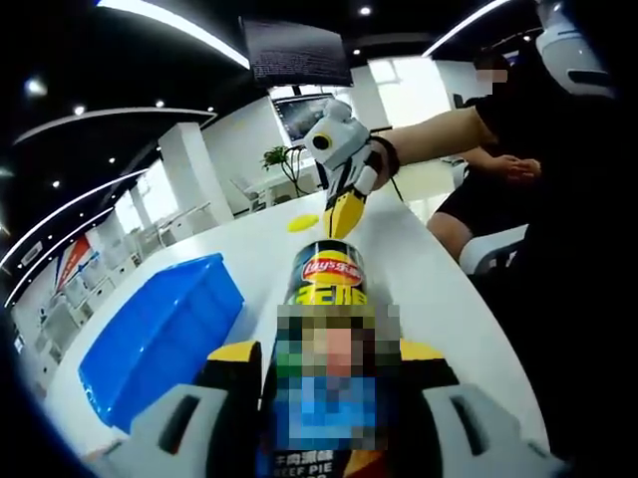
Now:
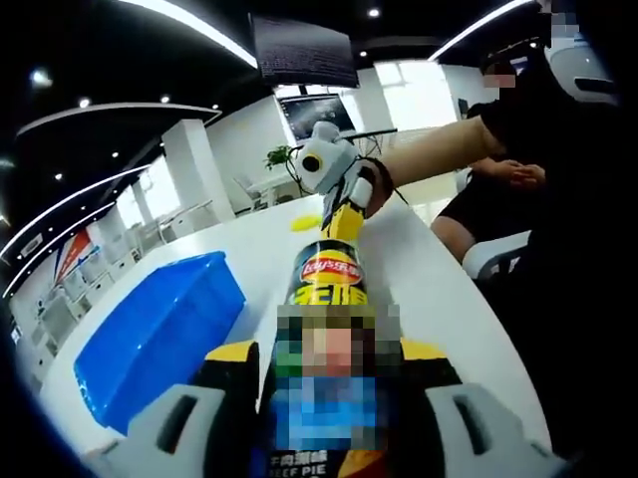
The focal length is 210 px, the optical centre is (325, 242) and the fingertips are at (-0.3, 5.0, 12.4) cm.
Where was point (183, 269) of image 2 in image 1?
[183, 272]
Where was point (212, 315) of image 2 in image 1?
[211, 317]
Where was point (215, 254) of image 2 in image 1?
[214, 256]
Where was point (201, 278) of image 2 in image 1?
[200, 280]
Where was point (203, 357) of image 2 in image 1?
[206, 357]
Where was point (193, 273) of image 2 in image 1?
[193, 276]
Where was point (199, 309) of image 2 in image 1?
[199, 311]
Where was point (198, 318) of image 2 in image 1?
[198, 320]
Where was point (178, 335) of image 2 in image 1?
[179, 338]
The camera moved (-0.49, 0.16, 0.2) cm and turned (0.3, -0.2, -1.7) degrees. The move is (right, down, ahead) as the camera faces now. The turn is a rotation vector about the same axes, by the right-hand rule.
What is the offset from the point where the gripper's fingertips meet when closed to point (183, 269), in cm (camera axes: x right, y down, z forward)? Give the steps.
In image 1: (183, 272)
Lens distortion: too large to triangulate
Depth by eye ≈ 23.5 cm
Right of the camera ≈ -19.2 cm
Down from the camera ≈ 3.6 cm
Offset = (right, down, depth) - fingertips = (-19.2, 3.6, 23.5) - (-0.3, 5.0, 12.4) = (-18.9, -1.4, 11.1) cm
Is that point where the fingertips would close? no
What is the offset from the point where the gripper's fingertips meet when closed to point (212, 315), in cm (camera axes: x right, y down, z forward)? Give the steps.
In image 1: (211, 317)
Lens distortion: too large to triangulate
Depth by eye ≈ 18.9 cm
Right of the camera ≈ -11.9 cm
Down from the camera ≈ 7.7 cm
Offset = (right, down, depth) - fingertips = (-11.9, 7.7, 18.9) - (-0.3, 5.0, 12.4) = (-11.6, 2.7, 6.5) cm
Is that point where the fingertips would close? no
